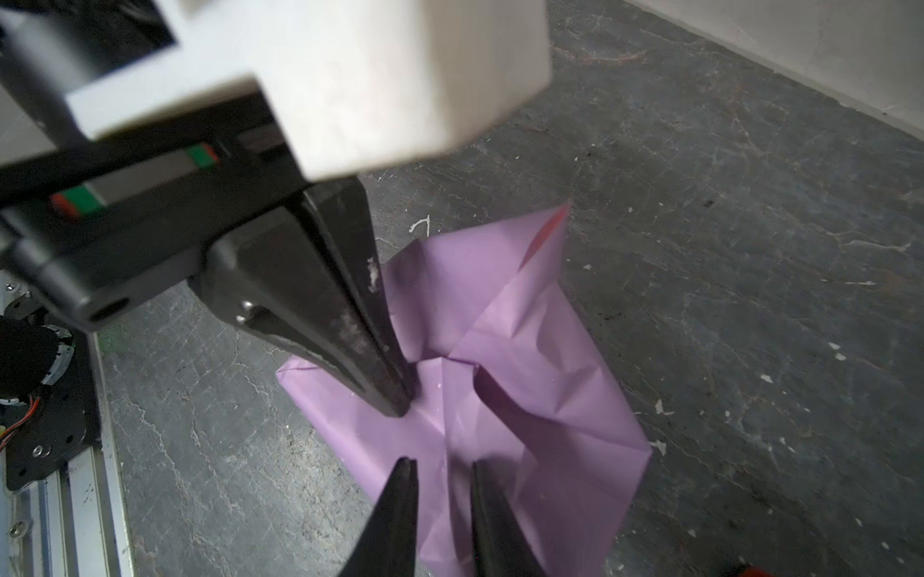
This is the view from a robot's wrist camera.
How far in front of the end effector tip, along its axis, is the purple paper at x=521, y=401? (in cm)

1.6 centimetres

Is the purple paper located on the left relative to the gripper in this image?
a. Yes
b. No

b

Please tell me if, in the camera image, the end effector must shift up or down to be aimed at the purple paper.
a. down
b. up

b

